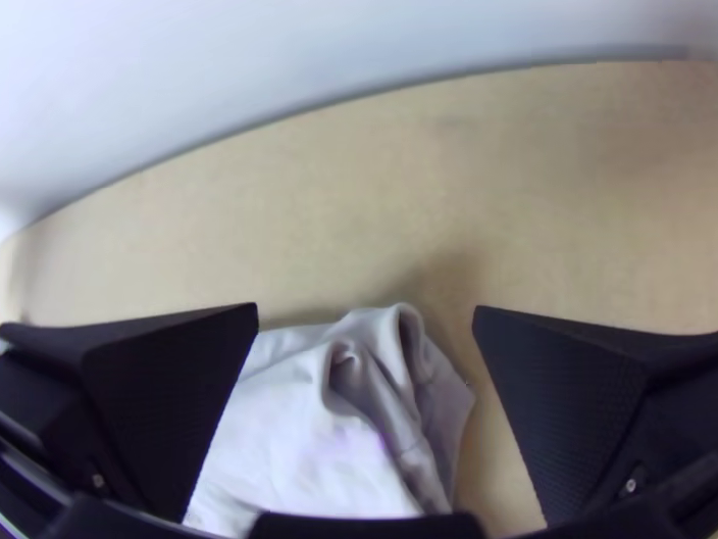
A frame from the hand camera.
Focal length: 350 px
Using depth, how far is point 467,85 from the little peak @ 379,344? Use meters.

0.186 m.

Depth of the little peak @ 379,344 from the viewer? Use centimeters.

17.1 cm.

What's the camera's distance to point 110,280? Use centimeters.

27.8 cm.

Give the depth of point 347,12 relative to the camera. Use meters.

0.179 m.

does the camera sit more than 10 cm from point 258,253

Yes.

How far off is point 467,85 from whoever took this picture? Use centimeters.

21.7 cm.

